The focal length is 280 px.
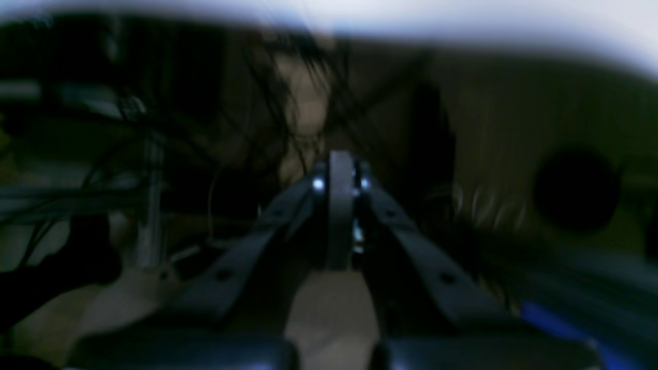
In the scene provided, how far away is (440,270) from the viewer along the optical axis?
0.220ft

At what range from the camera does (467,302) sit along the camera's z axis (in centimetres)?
5.8

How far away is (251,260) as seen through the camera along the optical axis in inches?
2.70

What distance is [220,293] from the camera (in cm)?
5.8

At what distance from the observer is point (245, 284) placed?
0.201ft

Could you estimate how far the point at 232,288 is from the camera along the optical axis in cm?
6.0
